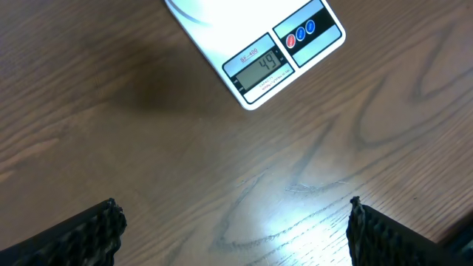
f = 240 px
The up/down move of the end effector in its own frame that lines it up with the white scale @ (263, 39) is 4.8 centimetres up.
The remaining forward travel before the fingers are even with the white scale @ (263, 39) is 22.0 centimetres.
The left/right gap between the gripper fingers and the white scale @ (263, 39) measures 2.9 centimetres right.
